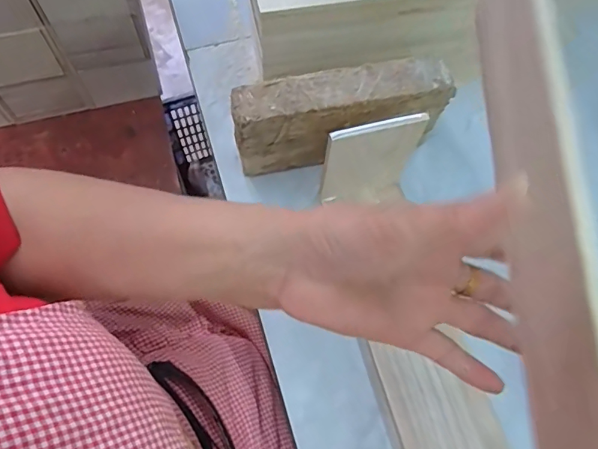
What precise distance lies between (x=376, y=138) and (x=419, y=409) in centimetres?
24.0

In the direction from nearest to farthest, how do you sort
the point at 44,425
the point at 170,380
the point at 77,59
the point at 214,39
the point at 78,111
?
the point at 44,425 < the point at 170,380 < the point at 214,39 < the point at 77,59 < the point at 78,111

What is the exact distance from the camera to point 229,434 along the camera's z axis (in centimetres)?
39.1

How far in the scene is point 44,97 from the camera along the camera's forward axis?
76.8 cm

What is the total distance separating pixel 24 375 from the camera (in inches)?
7.62

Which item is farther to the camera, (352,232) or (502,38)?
(502,38)

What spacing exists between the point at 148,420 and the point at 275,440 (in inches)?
9.05

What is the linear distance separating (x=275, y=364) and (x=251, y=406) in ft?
0.164

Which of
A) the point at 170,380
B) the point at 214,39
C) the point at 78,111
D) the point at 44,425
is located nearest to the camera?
the point at 44,425

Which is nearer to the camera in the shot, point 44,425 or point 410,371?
point 44,425

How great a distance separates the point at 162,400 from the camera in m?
0.251

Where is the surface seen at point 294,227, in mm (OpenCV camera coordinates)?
(-2, 1, 240)

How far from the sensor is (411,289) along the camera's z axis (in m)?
0.264

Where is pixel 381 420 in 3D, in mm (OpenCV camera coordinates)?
(72, 171, 404)

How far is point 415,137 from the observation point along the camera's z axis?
0.418 m

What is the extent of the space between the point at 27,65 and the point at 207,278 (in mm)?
636

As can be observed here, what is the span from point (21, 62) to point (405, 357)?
0.690m

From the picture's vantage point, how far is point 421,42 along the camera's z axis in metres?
0.537

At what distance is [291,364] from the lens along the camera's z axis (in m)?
0.419

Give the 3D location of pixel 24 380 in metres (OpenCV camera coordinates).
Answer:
(-0.114, 0.065, 0.192)

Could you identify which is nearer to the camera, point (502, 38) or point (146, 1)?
point (502, 38)

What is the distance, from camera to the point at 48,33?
26.13 inches

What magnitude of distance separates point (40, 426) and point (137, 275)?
99 mm
